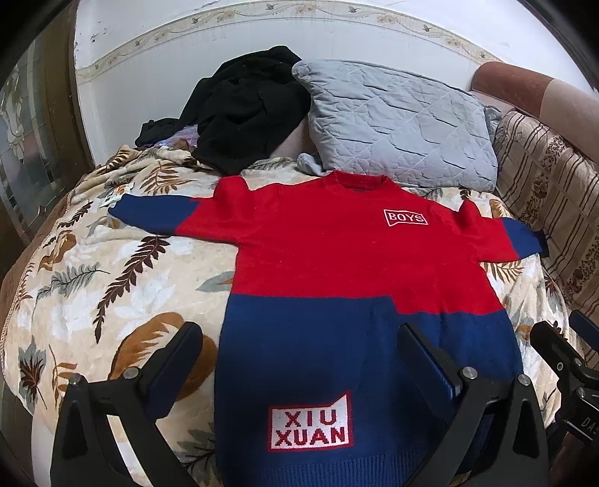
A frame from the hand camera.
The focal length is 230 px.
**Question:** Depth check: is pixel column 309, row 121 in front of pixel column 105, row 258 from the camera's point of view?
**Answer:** No

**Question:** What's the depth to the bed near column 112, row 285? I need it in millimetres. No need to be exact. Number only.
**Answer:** 263

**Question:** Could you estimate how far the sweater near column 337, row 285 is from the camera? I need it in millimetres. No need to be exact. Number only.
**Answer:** 286

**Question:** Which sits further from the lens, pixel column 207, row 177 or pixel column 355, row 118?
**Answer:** pixel column 207, row 177

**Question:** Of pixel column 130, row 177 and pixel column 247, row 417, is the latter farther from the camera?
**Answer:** No

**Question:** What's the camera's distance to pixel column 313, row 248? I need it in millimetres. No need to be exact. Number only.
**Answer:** 330

